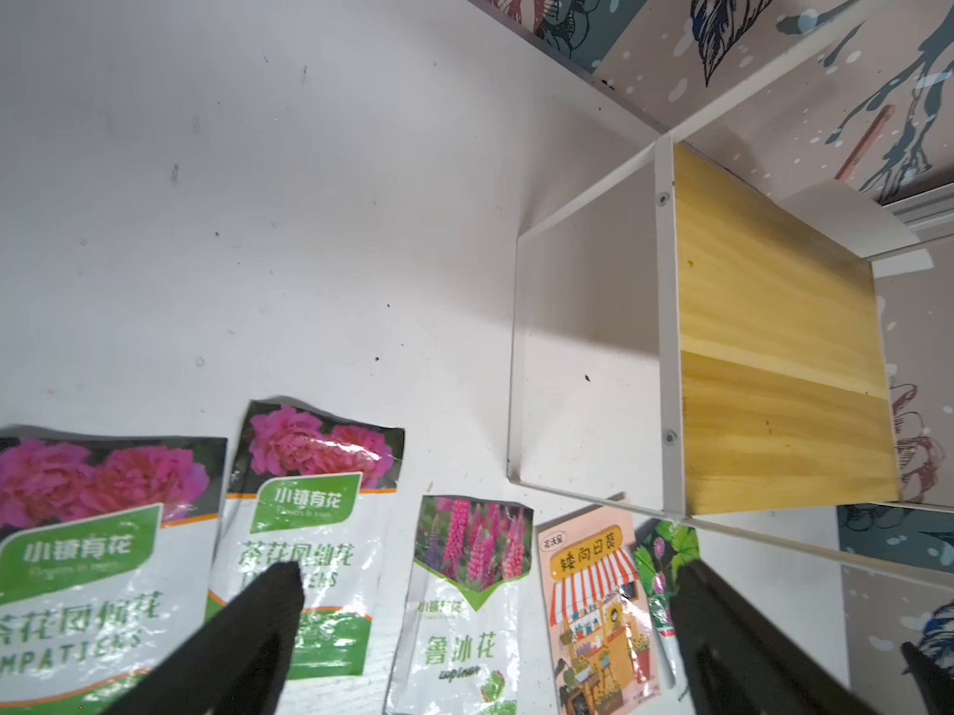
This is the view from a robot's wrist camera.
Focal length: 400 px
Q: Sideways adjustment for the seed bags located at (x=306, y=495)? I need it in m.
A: 0.114 m to the left
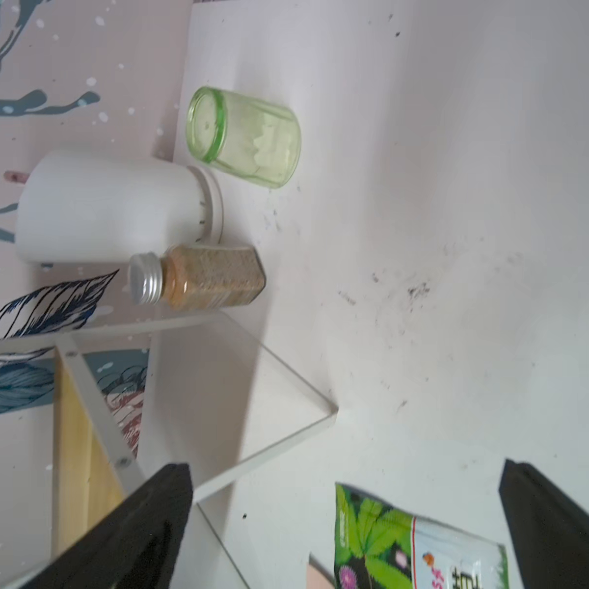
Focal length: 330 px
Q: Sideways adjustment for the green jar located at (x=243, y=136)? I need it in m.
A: 0.086 m to the left
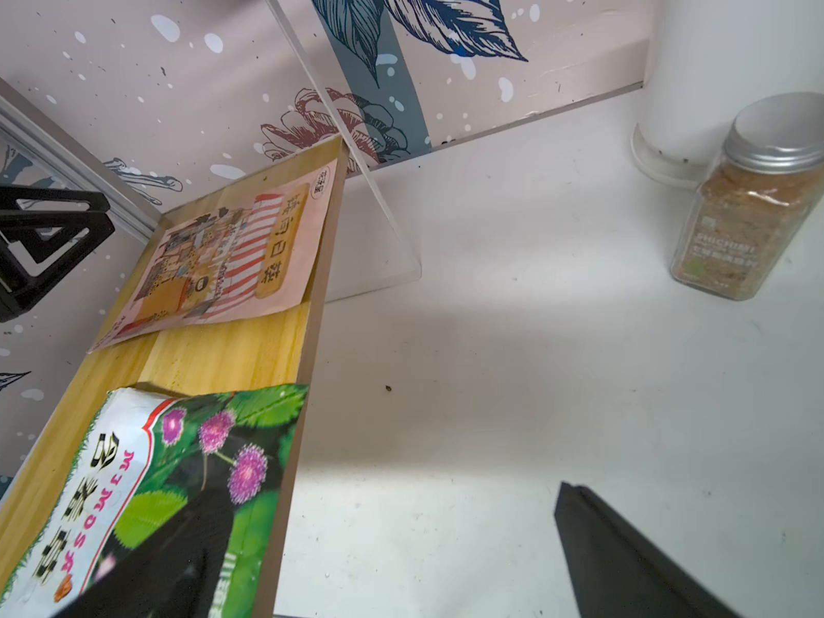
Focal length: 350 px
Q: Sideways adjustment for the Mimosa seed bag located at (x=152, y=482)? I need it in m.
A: 0.107 m to the left
